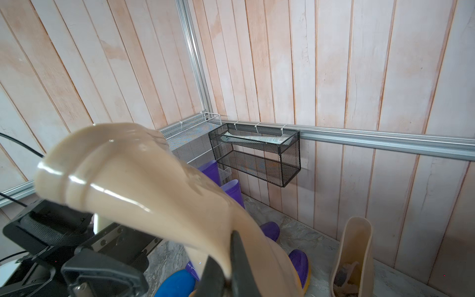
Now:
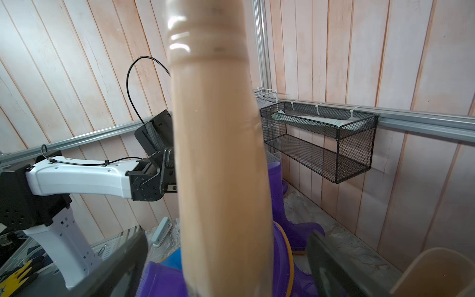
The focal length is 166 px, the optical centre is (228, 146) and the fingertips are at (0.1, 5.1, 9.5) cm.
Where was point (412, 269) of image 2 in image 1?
[344, 236]
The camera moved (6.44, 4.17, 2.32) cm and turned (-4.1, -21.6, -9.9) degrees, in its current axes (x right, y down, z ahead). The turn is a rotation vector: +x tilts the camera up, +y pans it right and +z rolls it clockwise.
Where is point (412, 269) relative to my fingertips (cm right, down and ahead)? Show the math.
Match in image 1: (344, 236)
Lens distortion: small, but non-square pixels can throw off triangulation
Depth by eye ≈ 20.5 cm
Right of the camera ≈ 22.9 cm
Down from the camera ≈ 14.2 cm
From the fingertips = (right, down, depth) − fingertips = (22.9, 14.2, 20.5) − (0.1, 5.1, 9.5) = (22.8, 9.1, 11.0) cm
Between the fingers? no
